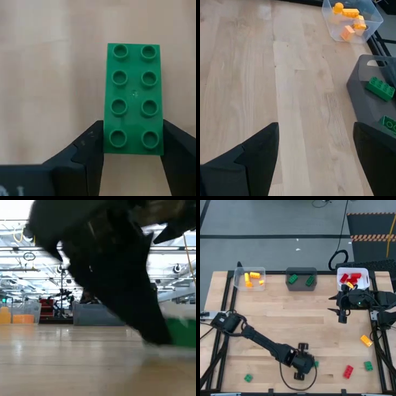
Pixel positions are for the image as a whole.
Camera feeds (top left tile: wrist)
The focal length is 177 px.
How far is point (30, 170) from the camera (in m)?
0.04
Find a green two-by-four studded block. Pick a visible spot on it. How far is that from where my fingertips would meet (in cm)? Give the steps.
Where the fingertips would meet: at (129, 130), depth: about 11.0 cm
Green two-by-four studded block: at (134, 98), depth: about 9.2 cm
Forward = object depth - fingertip depth = 9.2 - 11.0 = -1.8 cm
Right of the fingertips: about 0.1 cm
Down from the fingertips: about -2.0 cm
Straight-line distance = sqrt(forward^2 + right^2 + down^2) = sqrt((-1.8)^2 + 0.1^2 + (-2.0)^2) = 2.7 cm
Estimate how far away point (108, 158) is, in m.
0.12
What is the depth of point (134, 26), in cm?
13.3
